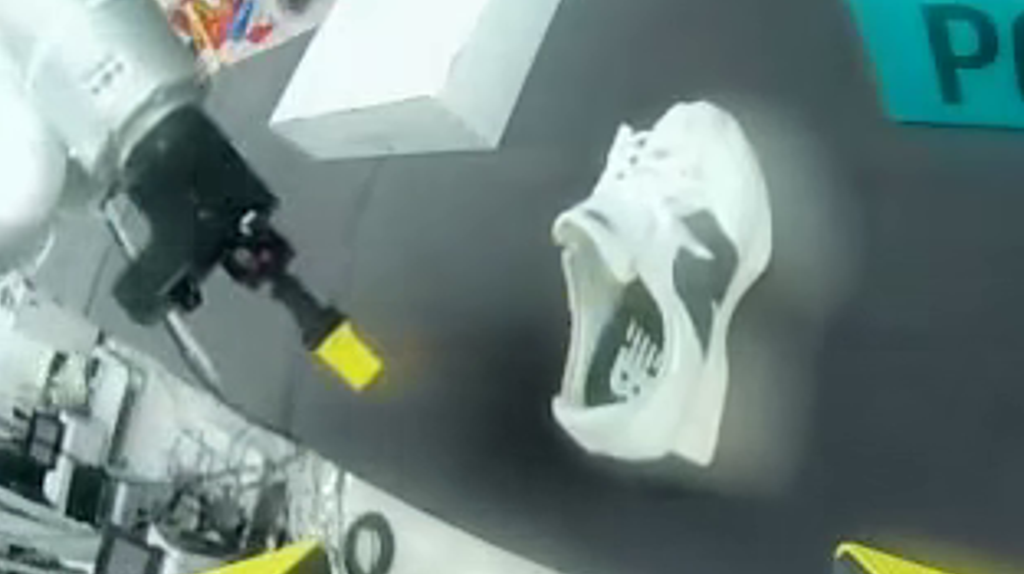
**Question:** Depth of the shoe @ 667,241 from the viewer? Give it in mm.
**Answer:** ~465 mm

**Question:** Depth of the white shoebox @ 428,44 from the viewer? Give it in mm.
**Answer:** ~700 mm

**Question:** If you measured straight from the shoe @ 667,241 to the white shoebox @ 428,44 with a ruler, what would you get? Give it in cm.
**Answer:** ~40.7 cm

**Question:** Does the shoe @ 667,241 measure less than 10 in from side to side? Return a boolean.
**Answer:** true

